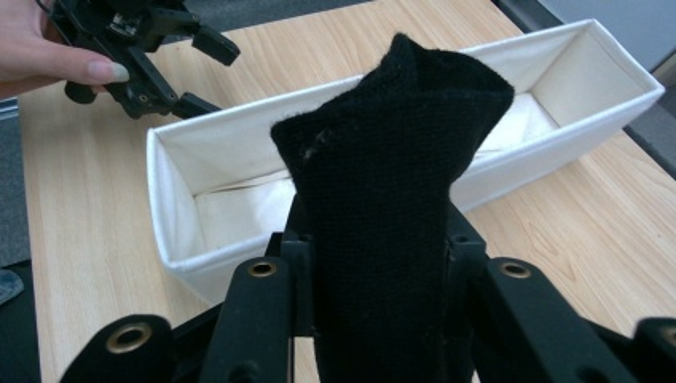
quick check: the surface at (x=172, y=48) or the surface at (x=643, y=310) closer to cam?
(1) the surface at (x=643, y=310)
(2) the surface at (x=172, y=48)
1
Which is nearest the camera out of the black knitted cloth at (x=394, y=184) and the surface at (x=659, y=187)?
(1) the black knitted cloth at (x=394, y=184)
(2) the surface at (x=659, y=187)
1
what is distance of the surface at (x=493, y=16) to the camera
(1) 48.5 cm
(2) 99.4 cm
1
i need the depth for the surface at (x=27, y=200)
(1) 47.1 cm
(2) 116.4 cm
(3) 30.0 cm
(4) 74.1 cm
3
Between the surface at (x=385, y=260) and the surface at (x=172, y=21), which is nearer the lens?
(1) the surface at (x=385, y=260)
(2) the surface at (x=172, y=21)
1
